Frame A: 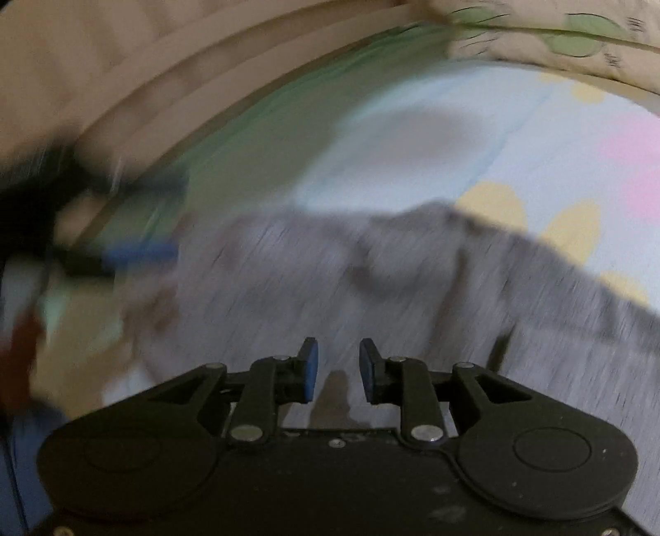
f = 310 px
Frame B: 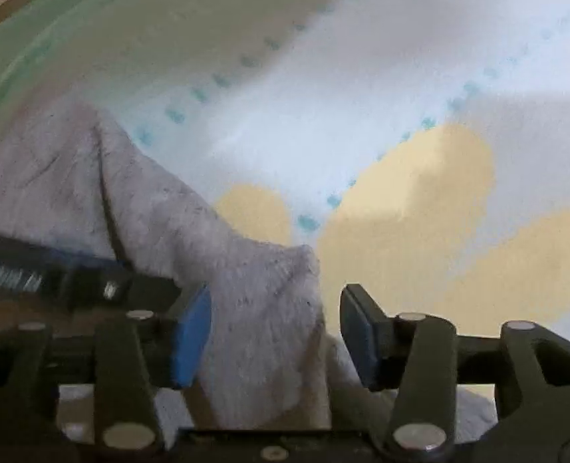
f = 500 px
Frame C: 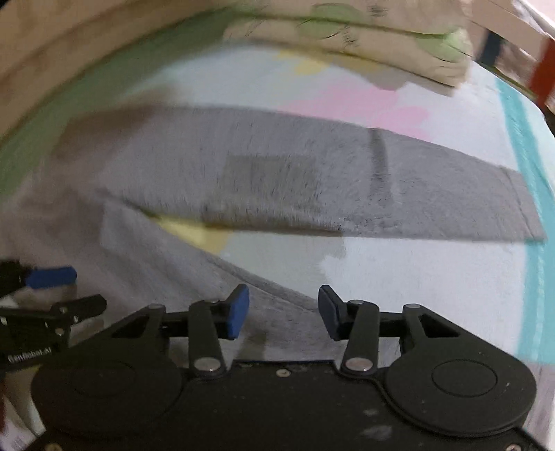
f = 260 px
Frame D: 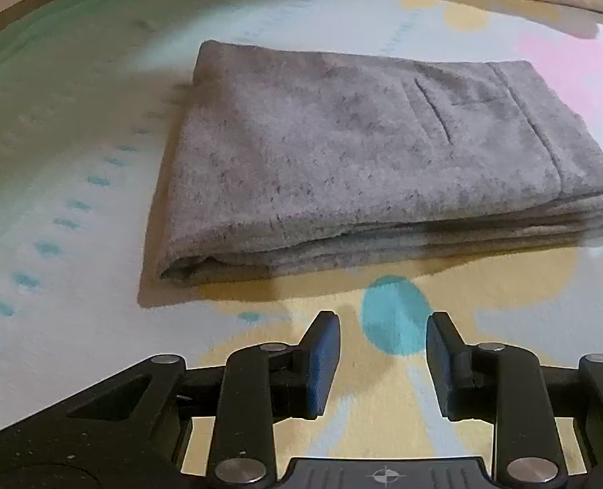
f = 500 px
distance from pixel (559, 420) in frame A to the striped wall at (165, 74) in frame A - 78.0 cm
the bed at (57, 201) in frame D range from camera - 31.0 cm
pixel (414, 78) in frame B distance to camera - 30.1 cm
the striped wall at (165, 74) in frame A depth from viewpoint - 48.0 cm
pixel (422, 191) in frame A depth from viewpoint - 31.9 cm
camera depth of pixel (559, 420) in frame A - 5.3 cm
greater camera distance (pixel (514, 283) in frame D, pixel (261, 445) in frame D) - Pixel (514, 283) in frame D
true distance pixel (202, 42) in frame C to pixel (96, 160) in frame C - 44.4 cm
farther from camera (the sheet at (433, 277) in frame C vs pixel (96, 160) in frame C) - Pixel (96, 160) in frame C
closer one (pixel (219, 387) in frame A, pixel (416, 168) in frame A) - Pixel (219, 387) in frame A
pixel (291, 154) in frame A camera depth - 46.4 cm
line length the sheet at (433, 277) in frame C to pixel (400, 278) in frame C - 3.3 cm
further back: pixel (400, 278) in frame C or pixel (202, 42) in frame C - Pixel (202, 42) in frame C
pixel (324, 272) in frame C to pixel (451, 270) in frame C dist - 12.2 cm
